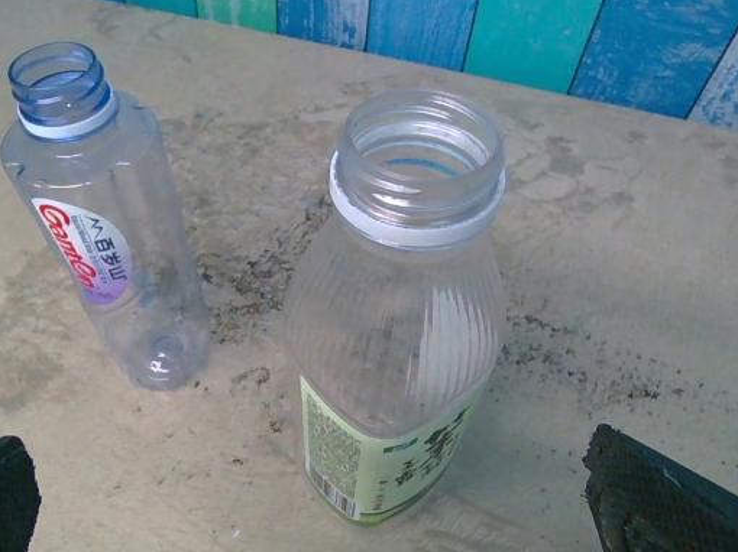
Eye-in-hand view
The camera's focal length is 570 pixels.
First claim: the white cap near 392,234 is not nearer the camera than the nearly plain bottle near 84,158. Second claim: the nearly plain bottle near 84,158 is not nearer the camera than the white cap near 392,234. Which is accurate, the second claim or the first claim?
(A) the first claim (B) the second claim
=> (B)
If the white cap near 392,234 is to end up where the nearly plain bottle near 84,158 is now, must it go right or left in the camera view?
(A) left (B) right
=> (A)
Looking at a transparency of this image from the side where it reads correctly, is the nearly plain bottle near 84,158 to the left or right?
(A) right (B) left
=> (B)
